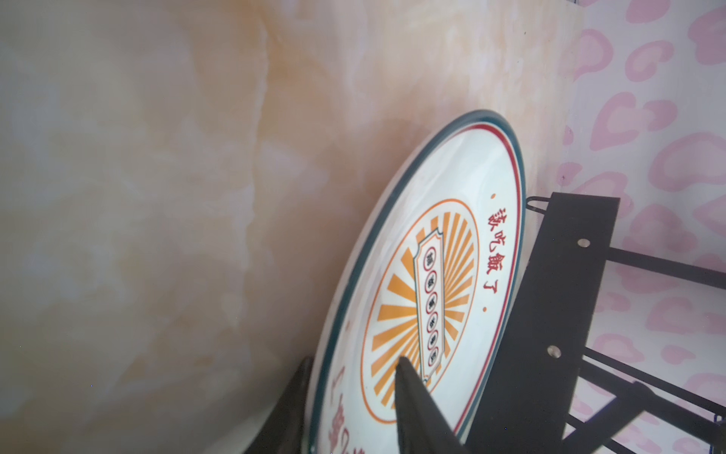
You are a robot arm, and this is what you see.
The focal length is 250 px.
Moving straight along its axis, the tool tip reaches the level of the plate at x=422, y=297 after 38 mm.
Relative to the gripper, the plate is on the right.
